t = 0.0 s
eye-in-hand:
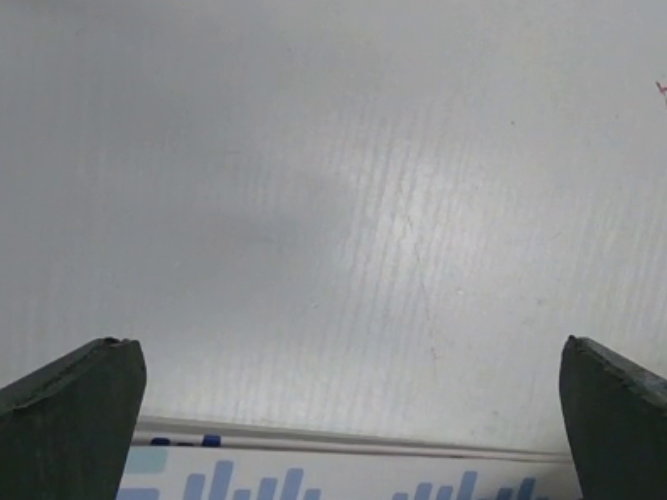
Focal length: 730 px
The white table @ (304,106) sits twenty-three centimetres from the camera.
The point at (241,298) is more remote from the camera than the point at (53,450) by thirteen centimetres.
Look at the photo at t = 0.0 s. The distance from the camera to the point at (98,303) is twenty-three centimetres.
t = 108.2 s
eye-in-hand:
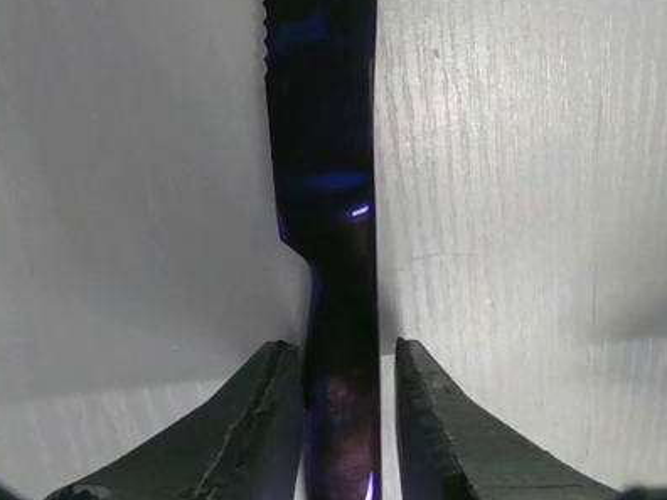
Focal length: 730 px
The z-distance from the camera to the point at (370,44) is thirteen centimetres.
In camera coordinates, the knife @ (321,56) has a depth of thirteen centimetres.
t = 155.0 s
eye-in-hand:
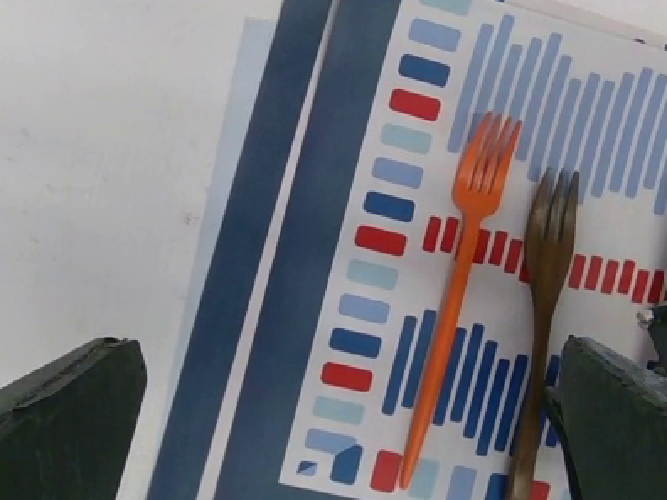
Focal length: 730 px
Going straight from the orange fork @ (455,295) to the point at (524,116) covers nine centimetres.
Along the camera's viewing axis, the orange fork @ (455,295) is thirty-four centimetres out.
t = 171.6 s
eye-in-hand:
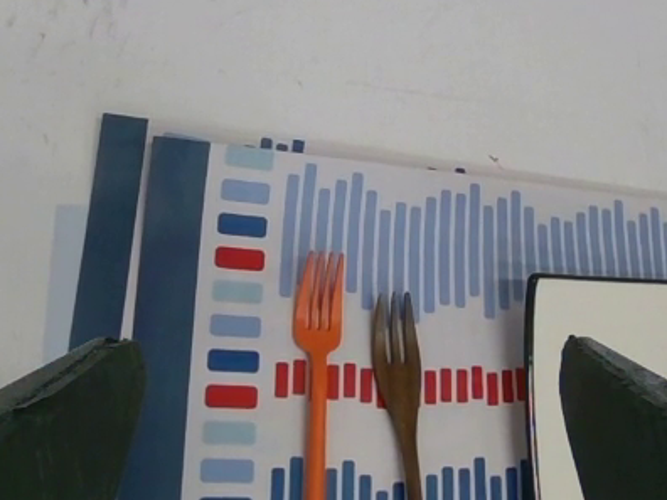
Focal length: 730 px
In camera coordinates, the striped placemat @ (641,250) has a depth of forty-one centimetres.
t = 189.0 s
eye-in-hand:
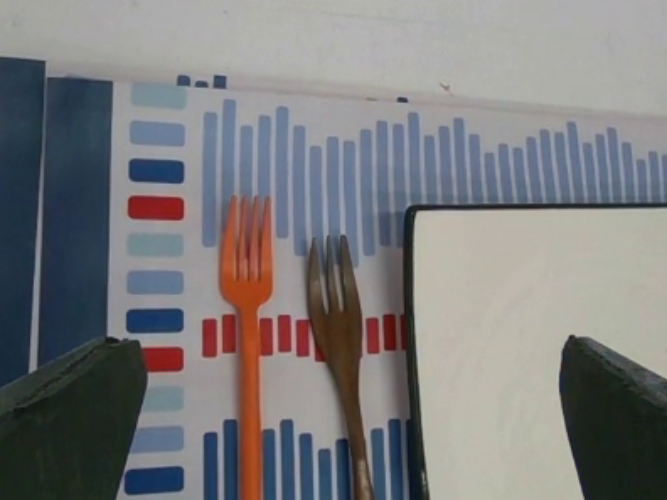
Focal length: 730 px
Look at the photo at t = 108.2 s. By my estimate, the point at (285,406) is twelve centimetres from the camera.
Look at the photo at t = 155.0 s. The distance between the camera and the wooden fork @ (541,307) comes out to thirty-four centimetres.
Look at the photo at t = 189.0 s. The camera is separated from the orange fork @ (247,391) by thirty-one centimetres.
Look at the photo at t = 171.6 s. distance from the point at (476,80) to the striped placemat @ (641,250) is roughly thirteen centimetres
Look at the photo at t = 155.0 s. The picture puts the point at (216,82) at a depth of thirty-three centimetres.
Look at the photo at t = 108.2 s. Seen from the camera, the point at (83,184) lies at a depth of fourteen centimetres.
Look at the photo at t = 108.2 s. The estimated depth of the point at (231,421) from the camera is ten centimetres.
